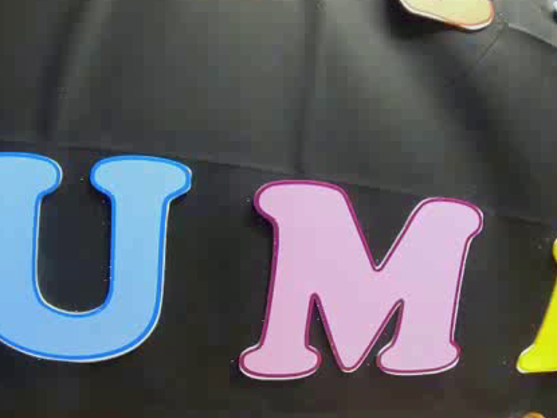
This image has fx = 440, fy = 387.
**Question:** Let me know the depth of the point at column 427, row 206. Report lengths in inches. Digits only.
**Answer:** 24.1

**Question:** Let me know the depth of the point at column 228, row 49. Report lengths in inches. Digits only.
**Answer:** 23.5

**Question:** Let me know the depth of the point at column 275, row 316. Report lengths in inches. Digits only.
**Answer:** 22.2

